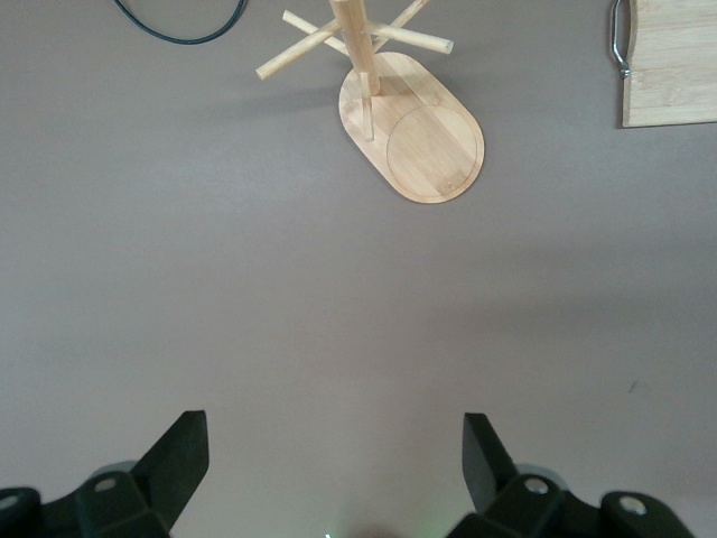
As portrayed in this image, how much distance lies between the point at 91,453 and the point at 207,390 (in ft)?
0.780

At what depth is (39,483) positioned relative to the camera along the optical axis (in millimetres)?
723

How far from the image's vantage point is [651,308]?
0.596m

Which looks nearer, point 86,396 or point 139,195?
point 139,195

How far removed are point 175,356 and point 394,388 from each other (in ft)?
1.116

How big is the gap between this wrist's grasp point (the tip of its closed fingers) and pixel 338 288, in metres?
0.467

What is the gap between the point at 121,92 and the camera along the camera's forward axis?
611 millimetres

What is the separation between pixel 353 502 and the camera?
68.0 cm

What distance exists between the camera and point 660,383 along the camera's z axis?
61.0 centimetres

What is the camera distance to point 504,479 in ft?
0.376

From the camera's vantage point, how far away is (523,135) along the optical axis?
575 mm

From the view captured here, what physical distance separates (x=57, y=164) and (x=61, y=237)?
10.8cm

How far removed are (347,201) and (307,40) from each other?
279mm

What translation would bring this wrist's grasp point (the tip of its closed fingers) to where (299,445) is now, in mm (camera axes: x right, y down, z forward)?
(-86, 204, 508)

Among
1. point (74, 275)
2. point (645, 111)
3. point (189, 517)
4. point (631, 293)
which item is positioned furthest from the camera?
point (189, 517)

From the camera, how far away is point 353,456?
0.668m

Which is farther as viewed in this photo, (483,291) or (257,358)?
(257,358)

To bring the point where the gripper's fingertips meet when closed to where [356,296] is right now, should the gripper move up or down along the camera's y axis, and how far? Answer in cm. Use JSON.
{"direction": "up", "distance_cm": 3.0}

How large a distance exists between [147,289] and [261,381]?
0.222 metres

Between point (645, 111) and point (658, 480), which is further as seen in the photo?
point (658, 480)

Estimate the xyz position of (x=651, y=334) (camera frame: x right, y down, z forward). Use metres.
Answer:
(0.404, 0.085, 0.601)

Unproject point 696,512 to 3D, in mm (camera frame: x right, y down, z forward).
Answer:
(490, 350, 634)

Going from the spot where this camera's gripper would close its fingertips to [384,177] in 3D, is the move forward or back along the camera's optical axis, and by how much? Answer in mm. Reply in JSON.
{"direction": "forward", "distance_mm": 432}

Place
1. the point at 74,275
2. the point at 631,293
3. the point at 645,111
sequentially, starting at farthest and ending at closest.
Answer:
the point at 74,275
the point at 631,293
the point at 645,111

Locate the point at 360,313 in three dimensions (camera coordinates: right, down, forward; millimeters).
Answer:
(-3, 57, 632)

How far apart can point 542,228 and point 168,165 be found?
1.754ft

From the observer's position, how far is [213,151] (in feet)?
2.014
